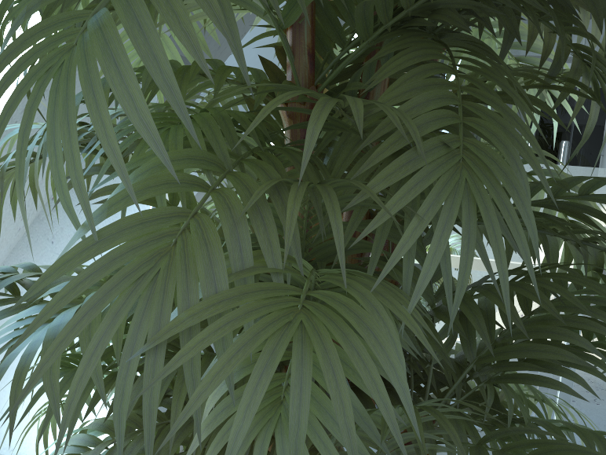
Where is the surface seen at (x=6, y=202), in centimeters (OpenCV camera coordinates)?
(-87, -7, 201)

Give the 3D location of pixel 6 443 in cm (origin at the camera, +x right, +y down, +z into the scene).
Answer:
(-100, 73, 229)

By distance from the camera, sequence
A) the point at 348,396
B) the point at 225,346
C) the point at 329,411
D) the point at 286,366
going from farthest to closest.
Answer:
the point at 286,366, the point at 329,411, the point at 225,346, the point at 348,396

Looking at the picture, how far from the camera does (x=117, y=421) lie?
36 cm

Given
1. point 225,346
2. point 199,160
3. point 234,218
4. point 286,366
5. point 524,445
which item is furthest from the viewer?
point 286,366

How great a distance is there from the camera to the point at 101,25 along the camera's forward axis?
1.26 feet

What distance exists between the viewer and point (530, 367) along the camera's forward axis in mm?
675

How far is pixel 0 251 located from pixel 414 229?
2057mm

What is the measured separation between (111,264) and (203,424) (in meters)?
0.19

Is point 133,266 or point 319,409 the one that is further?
point 319,409

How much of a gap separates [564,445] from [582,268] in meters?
0.34

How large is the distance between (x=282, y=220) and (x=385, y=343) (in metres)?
0.10

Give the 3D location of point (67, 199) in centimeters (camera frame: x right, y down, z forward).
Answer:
(-13, -2, 39)

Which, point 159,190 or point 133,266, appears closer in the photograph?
point 133,266

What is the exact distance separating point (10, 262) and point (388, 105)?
2.08m

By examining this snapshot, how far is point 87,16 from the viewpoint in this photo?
1.34 feet

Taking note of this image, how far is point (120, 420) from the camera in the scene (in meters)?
0.36

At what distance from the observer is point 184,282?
36cm

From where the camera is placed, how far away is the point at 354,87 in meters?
0.63

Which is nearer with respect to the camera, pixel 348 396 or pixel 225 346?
pixel 348 396

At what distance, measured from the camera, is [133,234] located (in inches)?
14.7

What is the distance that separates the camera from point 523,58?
1.00m

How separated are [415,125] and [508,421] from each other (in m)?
0.38
